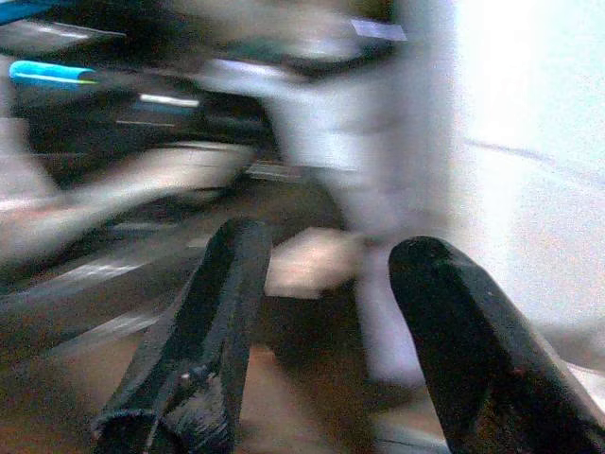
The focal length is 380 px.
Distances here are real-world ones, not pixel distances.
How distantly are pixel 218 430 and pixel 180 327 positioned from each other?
18mm

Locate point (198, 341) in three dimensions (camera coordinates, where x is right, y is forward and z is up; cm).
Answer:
(-1.6, 6.0, -1.9)

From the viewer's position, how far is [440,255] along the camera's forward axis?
0.08 m

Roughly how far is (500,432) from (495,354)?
0.01m

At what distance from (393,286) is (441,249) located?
19mm

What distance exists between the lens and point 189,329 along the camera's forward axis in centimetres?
6.1

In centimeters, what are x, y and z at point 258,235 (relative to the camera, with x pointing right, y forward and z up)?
(-1.0, 9.3, -0.3)

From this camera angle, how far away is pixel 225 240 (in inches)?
3.35

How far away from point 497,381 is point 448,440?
2.1 centimetres

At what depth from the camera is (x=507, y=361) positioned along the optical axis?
58mm

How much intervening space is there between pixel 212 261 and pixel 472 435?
0.06m

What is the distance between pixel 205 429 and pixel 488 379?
46 mm

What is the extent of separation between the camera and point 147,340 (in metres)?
0.06

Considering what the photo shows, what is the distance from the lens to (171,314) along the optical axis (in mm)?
64

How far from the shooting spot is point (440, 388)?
7.4cm

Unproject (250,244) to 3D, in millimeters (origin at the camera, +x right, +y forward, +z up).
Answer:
(-12, 86, -5)

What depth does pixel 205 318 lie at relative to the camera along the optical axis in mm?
63

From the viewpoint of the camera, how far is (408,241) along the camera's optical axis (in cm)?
9.7
